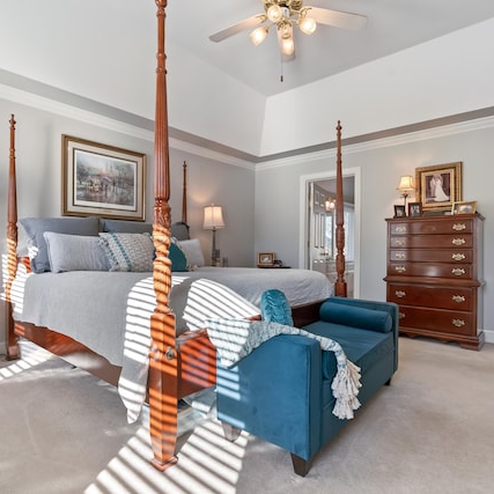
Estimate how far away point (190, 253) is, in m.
3.652
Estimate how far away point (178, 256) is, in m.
3.085
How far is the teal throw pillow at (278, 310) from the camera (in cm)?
199.7
